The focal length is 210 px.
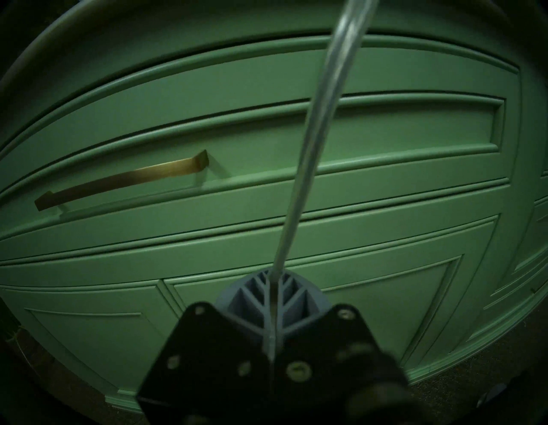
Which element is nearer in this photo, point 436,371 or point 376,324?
point 376,324

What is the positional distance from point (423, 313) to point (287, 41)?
400 millimetres

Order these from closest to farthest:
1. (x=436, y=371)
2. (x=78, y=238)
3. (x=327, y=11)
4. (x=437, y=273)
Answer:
(x=327, y=11) < (x=78, y=238) < (x=437, y=273) < (x=436, y=371)

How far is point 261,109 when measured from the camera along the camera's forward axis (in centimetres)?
13.5

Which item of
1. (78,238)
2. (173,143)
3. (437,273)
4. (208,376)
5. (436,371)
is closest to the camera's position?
(208,376)

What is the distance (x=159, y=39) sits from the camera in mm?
105

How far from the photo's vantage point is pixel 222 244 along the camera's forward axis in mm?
185

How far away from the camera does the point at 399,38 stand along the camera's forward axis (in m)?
0.114

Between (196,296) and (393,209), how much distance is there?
0.714 ft

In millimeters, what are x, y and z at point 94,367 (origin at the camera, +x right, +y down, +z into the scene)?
(-382, 329, 332)

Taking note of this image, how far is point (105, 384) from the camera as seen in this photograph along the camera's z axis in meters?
0.385

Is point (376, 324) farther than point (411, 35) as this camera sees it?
Yes

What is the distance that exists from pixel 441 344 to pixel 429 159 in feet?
1.498

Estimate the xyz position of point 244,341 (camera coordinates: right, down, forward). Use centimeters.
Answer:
(-0.9, 4.2, 6.5)

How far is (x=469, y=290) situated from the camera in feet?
0.898

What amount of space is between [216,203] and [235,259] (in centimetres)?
6.1

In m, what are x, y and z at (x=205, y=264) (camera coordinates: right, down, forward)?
(-0.065, 0.049, 0.195)

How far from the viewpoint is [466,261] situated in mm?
233

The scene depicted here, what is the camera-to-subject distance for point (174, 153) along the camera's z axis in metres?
0.146

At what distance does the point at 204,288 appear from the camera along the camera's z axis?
0.212 metres

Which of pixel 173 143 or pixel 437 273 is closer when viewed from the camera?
pixel 173 143

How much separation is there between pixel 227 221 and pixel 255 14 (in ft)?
0.481

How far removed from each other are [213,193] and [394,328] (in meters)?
0.350
